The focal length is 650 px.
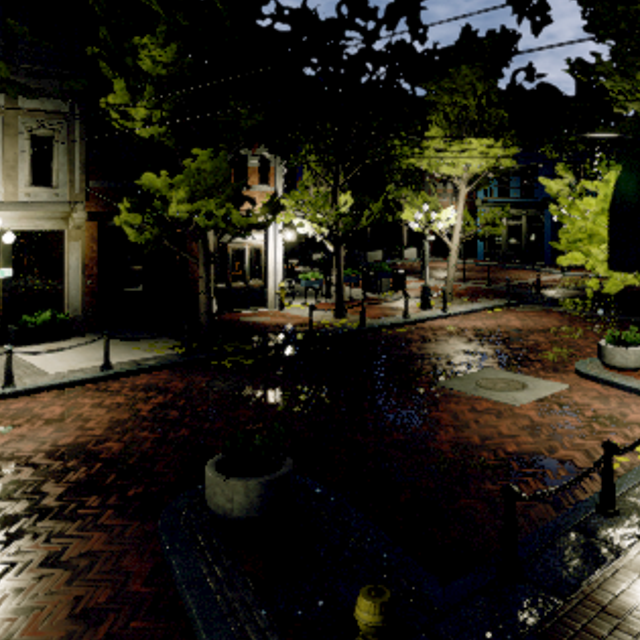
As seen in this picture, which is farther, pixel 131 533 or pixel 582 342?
pixel 582 342

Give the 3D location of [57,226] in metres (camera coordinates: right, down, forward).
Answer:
(-7.06, -2.62, 17.58)

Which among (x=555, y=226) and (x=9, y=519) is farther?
(x=555, y=226)

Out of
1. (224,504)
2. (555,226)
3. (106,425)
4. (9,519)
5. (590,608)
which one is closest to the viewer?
(590,608)

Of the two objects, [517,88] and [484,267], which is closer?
[517,88]

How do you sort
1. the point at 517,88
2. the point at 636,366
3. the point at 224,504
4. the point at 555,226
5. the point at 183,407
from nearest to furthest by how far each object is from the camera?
the point at 224,504
the point at 183,407
the point at 636,366
the point at 517,88
the point at 555,226

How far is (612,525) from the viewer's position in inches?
306

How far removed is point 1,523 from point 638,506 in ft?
24.9

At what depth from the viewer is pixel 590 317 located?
866 inches

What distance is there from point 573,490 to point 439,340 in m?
9.69

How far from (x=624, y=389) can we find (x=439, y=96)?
41.0 feet

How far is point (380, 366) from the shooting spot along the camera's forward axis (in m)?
15.6

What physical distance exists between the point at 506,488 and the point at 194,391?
8345 millimetres

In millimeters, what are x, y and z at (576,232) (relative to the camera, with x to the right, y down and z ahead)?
(3286, -1151, 8166)

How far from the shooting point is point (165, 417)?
12131mm

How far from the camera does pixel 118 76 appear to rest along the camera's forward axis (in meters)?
15.2

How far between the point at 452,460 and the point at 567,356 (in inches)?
307

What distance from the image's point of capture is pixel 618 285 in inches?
353

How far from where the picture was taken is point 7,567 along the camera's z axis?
740 cm

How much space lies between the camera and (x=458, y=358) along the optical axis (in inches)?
644

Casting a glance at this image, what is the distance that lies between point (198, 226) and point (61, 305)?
4.83 m

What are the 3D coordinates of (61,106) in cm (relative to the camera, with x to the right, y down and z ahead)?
(-703, -587, 1719)

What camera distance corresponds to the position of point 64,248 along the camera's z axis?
1800 centimetres
